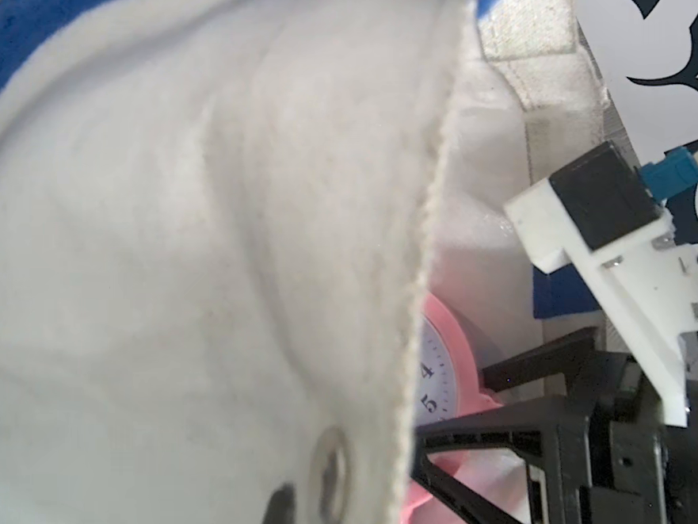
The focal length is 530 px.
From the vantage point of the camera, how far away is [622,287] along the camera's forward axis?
0.604 feet

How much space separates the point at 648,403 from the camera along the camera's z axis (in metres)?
0.19

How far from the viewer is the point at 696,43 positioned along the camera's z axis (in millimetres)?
617

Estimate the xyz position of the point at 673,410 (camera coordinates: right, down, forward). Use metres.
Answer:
(0.104, 0.044, 0.187)

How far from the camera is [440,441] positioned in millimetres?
217

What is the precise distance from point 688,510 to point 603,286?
0.07m

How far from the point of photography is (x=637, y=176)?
18.5 cm

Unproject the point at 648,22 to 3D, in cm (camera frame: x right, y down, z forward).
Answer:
(34.8, -26.5, 64.4)

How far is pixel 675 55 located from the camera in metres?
0.64

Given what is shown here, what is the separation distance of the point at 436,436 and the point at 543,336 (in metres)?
0.08

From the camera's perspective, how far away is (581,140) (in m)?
0.22

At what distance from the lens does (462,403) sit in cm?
26.0

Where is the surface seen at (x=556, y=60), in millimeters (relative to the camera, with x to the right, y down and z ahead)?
(79, -73, 209)

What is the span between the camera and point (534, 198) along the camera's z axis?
19.4 centimetres
